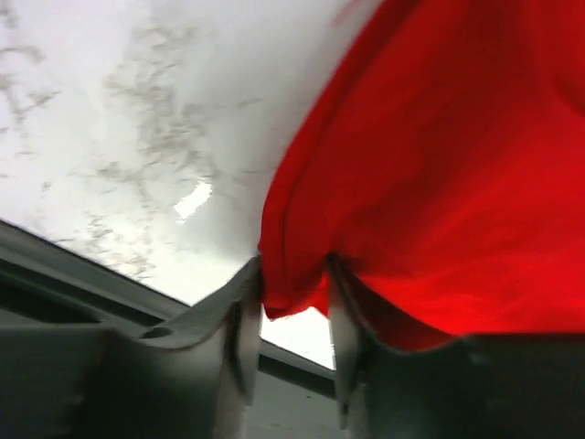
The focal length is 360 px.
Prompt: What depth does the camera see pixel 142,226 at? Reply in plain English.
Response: Pixel 142,226 appears at a camera distance of 13.5 centimetres.

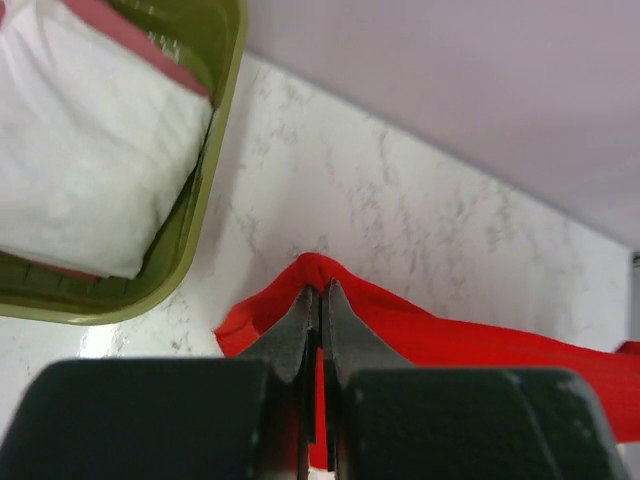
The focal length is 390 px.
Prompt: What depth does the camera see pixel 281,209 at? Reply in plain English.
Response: Pixel 281,209 appears at a camera distance of 55.4 centimetres.

